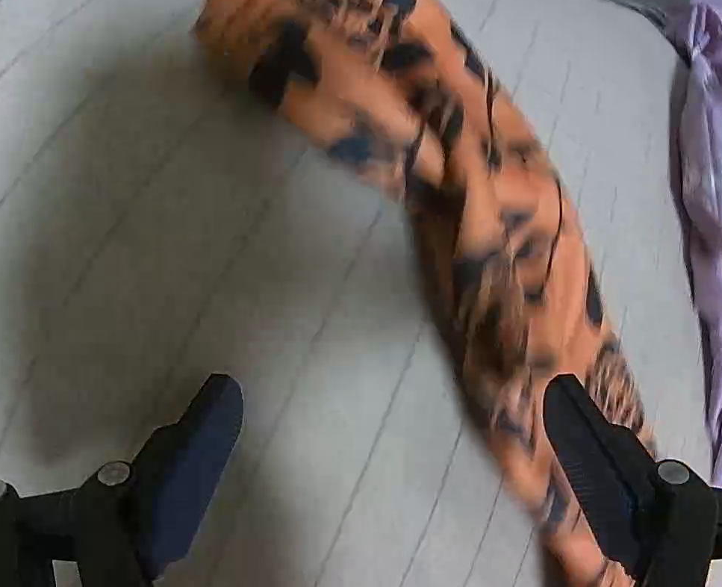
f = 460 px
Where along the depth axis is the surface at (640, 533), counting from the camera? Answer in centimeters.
approx. 6.1 centimeters
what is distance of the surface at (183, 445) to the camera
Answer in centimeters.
approx. 8.3 centimeters
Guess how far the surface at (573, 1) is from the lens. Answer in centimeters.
approx. 31.8 centimeters
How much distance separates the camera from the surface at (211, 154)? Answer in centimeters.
approx. 15.4 centimeters
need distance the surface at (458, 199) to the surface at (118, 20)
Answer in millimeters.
approx. 157 millimeters
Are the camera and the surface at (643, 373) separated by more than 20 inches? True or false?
false
